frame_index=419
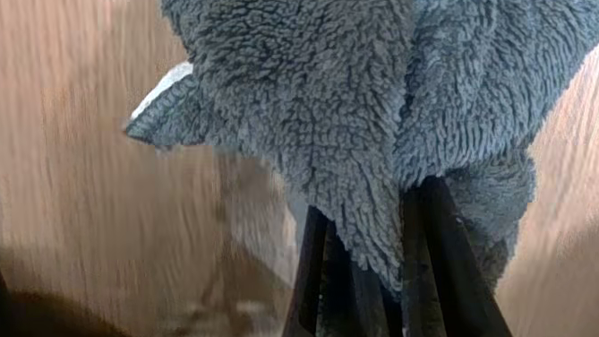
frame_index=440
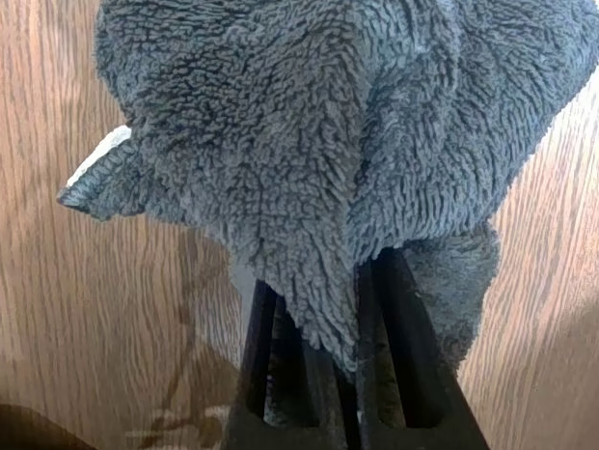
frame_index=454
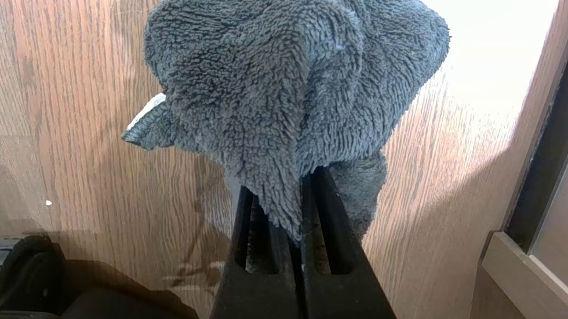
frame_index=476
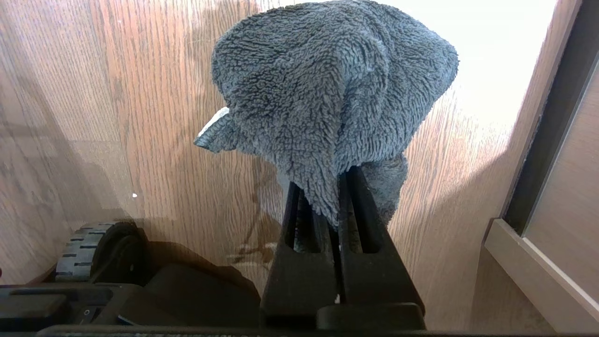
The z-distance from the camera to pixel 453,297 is 60.8 cm.
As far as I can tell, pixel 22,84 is 43.5 cm from the camera.
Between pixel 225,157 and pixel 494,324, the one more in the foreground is pixel 225,157.
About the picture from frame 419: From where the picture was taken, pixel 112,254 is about 52.1 cm away.
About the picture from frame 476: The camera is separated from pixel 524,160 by 47.6 cm.
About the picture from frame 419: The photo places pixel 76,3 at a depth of 43.0 cm.
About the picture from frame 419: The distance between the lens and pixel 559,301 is 54.2 cm.
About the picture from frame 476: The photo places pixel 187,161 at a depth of 48.1 cm.
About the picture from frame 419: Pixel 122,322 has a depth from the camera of 55.3 cm.
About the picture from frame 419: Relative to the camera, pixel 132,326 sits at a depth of 55.5 cm.
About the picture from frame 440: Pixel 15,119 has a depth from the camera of 43.7 cm.
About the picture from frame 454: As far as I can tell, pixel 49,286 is 46.7 cm from the camera.
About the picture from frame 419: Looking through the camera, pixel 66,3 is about 43.0 cm away.
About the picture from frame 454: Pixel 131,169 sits 46.8 cm from the camera.
